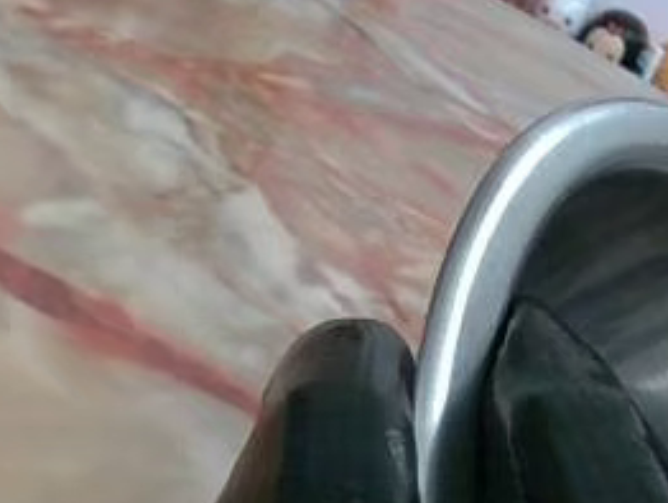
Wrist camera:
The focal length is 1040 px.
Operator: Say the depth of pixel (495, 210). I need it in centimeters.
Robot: 9 centimeters
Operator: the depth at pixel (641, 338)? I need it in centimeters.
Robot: 15 centimeters
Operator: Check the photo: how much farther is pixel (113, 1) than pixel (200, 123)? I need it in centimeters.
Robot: 7 centimeters
